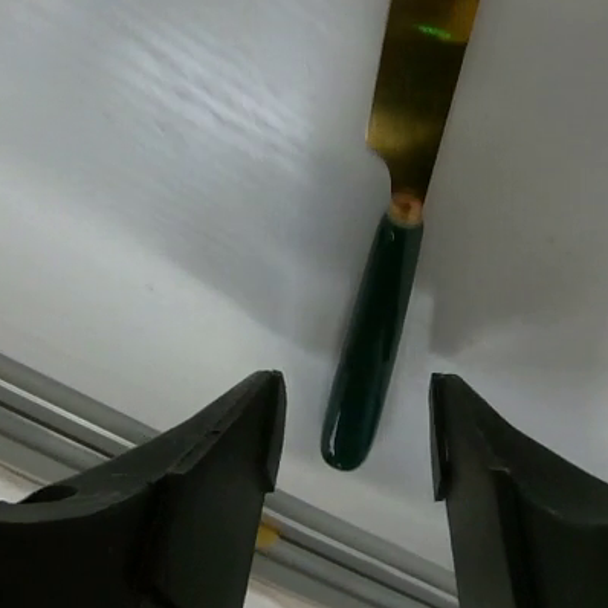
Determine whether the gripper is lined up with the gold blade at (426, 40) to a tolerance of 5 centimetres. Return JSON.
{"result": false}

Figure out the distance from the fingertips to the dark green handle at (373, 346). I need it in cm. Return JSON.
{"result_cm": 1.2}

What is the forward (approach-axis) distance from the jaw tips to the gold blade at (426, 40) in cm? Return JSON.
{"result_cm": 3.3}

